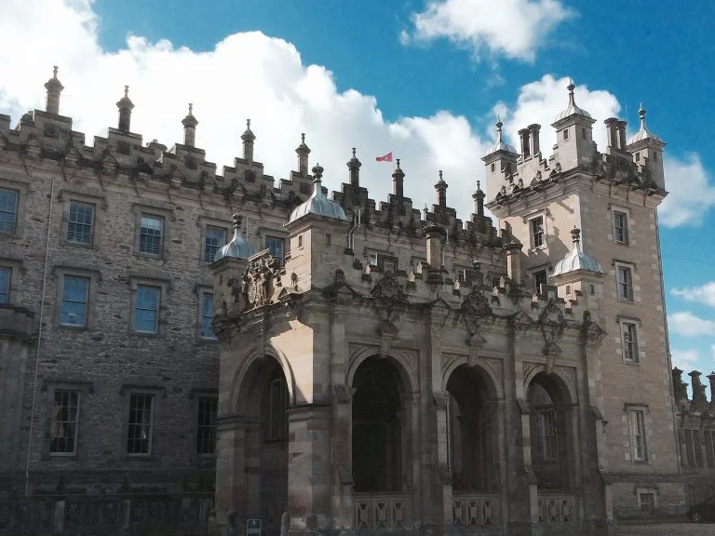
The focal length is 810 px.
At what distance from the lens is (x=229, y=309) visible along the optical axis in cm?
2267

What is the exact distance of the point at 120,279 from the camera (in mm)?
27692

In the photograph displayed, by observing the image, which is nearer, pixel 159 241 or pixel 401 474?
pixel 401 474

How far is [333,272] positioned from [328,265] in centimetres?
21

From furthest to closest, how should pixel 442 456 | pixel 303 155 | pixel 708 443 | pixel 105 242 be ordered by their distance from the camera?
pixel 708 443 → pixel 303 155 → pixel 105 242 → pixel 442 456

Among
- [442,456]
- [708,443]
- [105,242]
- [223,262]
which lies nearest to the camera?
[442,456]

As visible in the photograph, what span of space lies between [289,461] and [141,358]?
10099 mm

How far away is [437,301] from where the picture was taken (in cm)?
2046

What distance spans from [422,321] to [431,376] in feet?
4.64

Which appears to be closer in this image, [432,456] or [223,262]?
[432,456]

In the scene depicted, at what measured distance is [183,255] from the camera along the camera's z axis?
95.3 feet

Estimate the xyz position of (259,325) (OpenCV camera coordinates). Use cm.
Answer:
(-257, 150, 2114)

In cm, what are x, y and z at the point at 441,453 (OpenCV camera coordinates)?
(205, 452, 1956)

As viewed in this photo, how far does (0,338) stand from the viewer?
23.3 metres

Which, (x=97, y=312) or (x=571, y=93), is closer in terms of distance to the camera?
(x=97, y=312)

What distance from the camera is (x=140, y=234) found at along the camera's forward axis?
2852 cm

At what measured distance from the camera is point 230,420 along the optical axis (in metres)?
21.8

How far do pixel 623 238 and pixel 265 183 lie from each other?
16442 mm

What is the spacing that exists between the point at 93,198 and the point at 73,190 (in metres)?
0.71

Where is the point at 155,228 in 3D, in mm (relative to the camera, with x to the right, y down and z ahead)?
(-7194, -1408, 28924)

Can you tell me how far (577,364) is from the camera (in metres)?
23.4

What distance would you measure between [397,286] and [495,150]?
21.7 metres

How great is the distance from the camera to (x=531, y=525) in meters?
20.6
